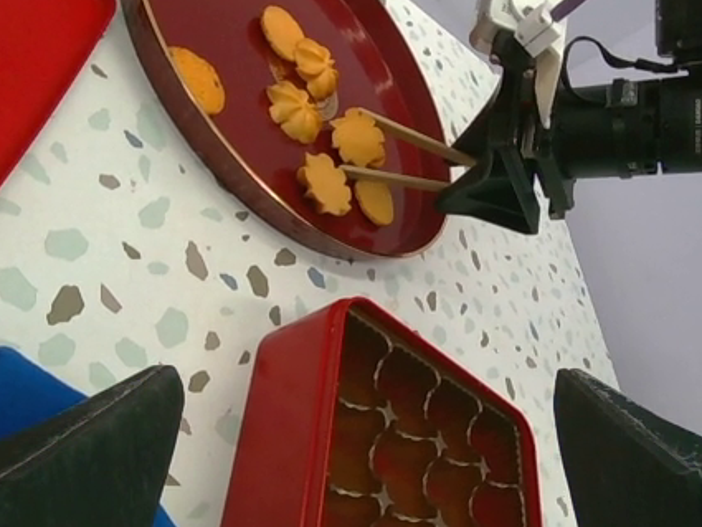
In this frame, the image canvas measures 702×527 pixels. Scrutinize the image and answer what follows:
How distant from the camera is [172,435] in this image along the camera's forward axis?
0.145 m

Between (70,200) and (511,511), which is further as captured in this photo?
(511,511)

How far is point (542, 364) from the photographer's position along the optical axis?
2.000 ft

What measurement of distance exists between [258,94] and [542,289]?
1.308 feet

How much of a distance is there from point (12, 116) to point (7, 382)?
0.493ft

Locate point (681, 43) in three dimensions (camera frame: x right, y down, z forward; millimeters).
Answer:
(183, -122, 343)

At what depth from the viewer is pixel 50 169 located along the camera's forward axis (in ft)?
0.951

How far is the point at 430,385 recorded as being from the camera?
362 millimetres

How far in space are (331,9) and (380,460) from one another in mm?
393

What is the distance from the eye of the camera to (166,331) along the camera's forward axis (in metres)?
0.302

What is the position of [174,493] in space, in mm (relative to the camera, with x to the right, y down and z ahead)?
(-73, 96, 272)

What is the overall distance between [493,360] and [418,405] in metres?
0.196

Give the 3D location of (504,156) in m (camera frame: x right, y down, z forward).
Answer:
(0.090, -0.063, 0.372)

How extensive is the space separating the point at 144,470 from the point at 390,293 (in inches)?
13.22

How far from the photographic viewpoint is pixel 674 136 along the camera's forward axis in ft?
1.151

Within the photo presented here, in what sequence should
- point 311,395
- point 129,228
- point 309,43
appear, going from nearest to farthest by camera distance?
point 311,395
point 129,228
point 309,43

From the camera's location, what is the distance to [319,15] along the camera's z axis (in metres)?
0.532

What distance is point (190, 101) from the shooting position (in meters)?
0.336

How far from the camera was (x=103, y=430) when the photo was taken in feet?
0.364

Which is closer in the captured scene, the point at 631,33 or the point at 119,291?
the point at 119,291

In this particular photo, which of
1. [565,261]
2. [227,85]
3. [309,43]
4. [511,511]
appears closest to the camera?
[511,511]

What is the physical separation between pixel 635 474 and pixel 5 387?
158 millimetres

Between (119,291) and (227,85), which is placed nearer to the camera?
(119,291)
